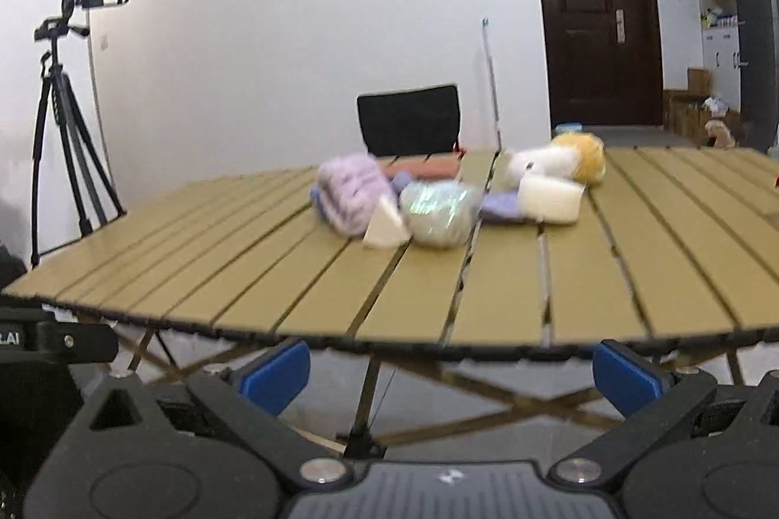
Input: Would the robot find the crumpled iridescent plastic wad narrow enough for its fingers, which open to 1 inch? Return a boolean.
Output: false
Input: Using the wrist camera's axes, express the position of the crumpled iridescent plastic wad located at column 441, row 212 relative to the white cylindrical foam block located at column 548, row 198 as left/right, up/down and forward/back distances.
Output: left by 3.7 inches, then down by 0.6 inches, then back by 1.2 inches
Input: Looking at this image, is the white cylindrical foam block located at column 548, row 198 placed to the right or the left of the white wedge-shaped foam block located at column 385, row 230?
Output: right
